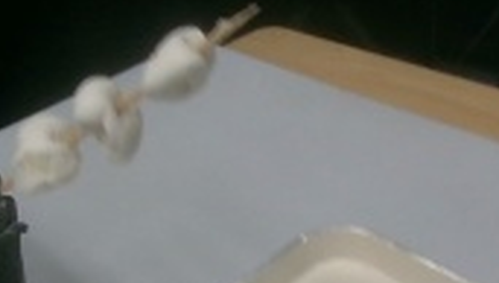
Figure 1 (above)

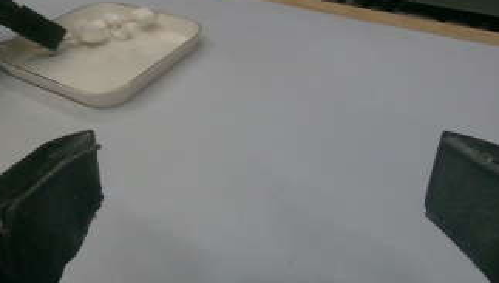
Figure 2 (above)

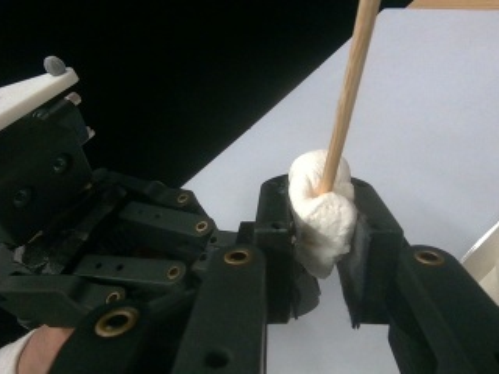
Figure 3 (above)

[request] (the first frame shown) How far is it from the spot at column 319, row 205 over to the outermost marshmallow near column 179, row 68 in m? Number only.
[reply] 0.233
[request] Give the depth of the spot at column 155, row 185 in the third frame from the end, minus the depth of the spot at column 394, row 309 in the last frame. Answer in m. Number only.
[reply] 0.369
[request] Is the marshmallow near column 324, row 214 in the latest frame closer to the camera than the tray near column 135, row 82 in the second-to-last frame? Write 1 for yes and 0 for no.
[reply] 1
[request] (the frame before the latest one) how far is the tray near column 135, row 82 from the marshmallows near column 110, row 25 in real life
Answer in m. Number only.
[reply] 0.145
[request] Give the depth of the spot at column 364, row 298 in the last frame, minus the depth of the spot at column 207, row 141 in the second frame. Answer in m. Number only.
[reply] -0.155
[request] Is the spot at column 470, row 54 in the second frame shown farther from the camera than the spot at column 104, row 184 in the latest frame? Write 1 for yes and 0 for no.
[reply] 1
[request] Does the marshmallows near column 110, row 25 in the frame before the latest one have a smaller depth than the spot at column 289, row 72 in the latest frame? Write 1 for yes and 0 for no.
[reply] 1
